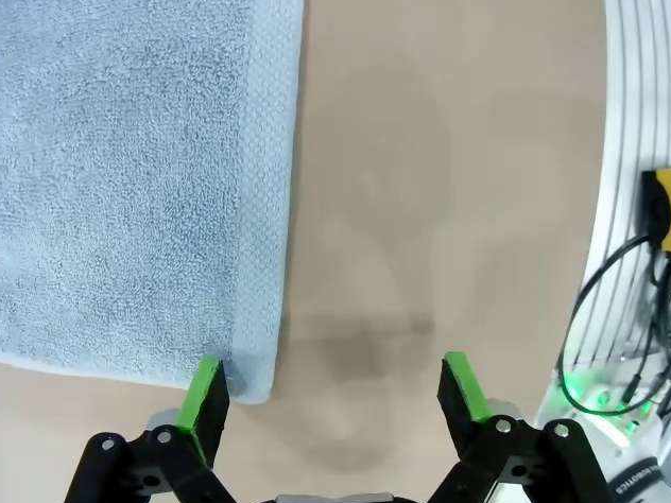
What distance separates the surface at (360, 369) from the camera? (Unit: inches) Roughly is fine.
About 6 inches
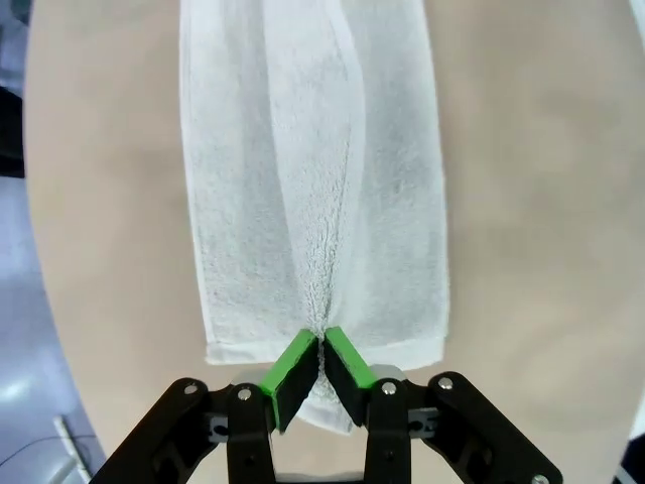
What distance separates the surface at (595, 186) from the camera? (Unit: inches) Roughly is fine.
About 9 inches
